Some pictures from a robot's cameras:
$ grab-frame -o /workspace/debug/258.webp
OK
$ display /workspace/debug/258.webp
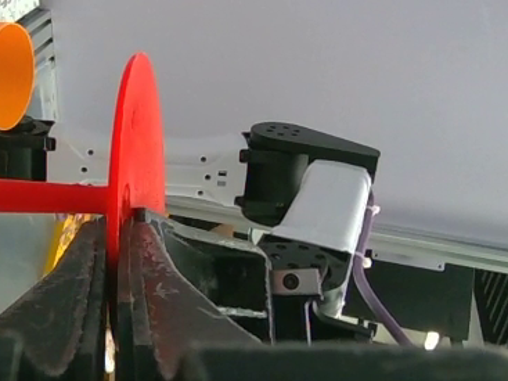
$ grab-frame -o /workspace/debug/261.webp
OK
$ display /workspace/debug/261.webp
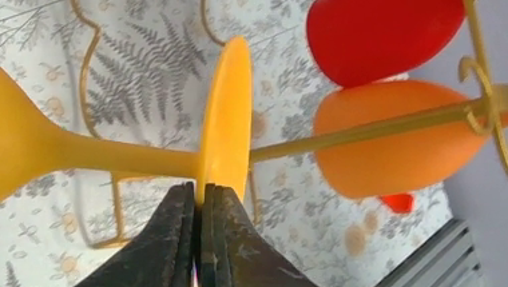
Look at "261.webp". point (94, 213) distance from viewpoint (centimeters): 48.0
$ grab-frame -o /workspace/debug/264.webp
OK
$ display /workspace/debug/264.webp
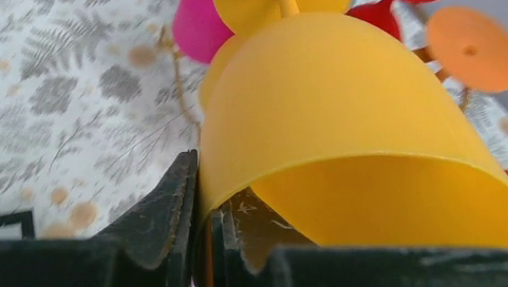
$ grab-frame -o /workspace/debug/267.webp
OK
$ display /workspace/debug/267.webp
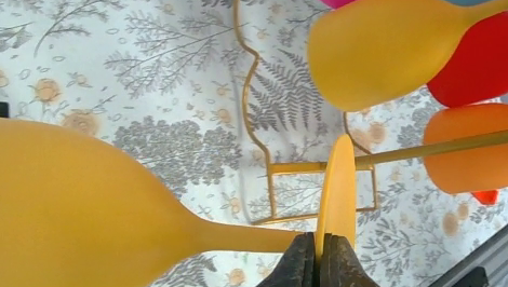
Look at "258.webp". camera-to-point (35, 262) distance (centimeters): 92.1
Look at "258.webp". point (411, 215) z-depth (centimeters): 94.4
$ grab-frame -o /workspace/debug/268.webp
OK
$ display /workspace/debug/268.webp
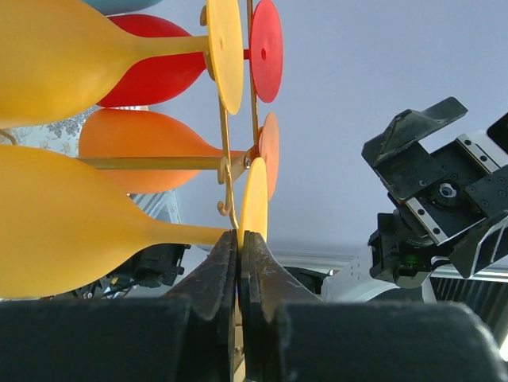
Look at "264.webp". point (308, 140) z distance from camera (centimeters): 9.8
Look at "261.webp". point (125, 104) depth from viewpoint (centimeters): 51.6
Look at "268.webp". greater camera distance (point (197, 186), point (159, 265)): point (197, 186)
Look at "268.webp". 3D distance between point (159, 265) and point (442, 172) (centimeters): 43.6
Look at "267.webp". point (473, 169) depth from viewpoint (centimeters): 37.4
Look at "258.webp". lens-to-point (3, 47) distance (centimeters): 44.5
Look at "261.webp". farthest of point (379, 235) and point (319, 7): point (379, 235)
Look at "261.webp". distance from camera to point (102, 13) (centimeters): 51.4
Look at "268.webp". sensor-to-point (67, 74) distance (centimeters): 17.6
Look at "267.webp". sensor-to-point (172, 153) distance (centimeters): 48.4
